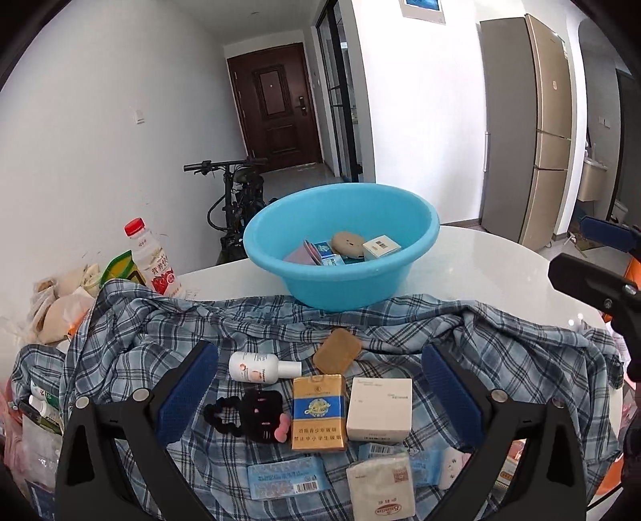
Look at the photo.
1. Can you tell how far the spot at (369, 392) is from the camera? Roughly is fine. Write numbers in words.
Twenty-one centimetres
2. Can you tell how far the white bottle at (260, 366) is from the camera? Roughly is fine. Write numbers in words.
Twenty-seven centimetres
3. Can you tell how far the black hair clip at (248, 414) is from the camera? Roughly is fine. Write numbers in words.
Twenty-two centimetres
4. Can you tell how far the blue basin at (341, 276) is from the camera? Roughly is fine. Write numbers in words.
Twenty-six centimetres
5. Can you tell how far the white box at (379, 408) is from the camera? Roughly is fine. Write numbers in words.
Nineteen centimetres
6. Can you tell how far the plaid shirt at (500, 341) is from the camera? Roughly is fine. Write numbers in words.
Twenty-five centimetres
